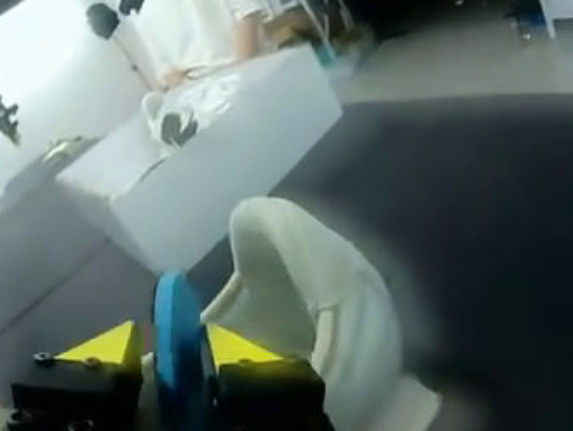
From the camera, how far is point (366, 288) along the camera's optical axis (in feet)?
0.404

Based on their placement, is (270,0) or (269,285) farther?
(270,0)

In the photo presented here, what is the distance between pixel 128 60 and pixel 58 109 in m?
1.117

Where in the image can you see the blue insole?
(183, 377)

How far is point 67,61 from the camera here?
363.3 cm

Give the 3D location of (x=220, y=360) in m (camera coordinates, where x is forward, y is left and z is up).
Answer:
(0.089, 0.015, -0.037)

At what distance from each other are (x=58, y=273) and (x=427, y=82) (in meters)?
2.341

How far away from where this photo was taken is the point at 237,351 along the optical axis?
96mm

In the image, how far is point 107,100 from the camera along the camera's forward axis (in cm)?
401.3

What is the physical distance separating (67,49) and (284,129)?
4.583 metres

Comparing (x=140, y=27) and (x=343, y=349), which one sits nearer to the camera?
(x=343, y=349)

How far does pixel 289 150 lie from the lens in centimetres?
39.3

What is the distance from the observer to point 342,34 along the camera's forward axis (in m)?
3.087

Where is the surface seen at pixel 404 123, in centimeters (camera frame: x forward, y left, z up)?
(35.7, -12.5, 8.9)

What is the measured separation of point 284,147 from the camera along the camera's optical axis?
0.387 meters

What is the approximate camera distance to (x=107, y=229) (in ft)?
1.337

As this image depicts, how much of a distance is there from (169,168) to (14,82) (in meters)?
4.534

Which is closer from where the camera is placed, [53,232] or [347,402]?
[347,402]
